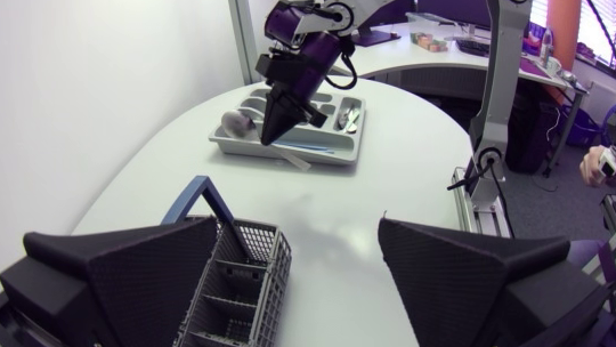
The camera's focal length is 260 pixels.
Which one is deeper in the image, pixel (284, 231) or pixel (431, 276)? pixel (284, 231)
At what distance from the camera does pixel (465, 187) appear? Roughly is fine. 0.43 meters
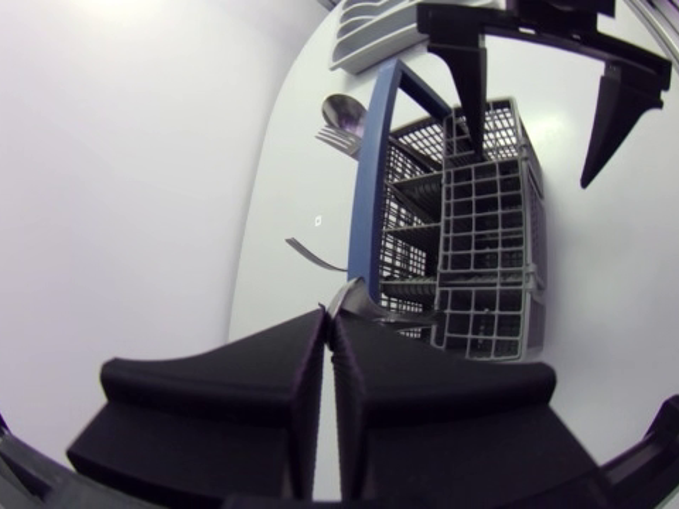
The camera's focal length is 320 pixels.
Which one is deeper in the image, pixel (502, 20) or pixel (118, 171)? pixel (118, 171)
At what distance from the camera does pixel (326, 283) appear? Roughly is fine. 0.51 meters
